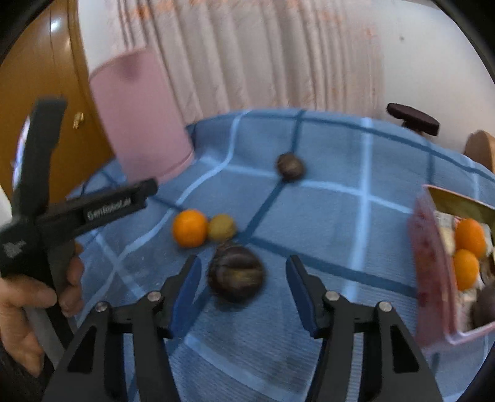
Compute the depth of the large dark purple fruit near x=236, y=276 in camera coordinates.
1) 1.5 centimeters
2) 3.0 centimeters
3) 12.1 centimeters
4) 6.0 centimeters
3
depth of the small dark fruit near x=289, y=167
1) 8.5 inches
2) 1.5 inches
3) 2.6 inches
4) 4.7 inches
1
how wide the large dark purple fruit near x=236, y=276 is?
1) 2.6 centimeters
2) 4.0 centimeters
2
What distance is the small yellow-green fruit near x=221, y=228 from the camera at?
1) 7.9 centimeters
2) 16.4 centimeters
2
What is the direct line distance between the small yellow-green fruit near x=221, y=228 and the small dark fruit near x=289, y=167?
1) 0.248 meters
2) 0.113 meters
2
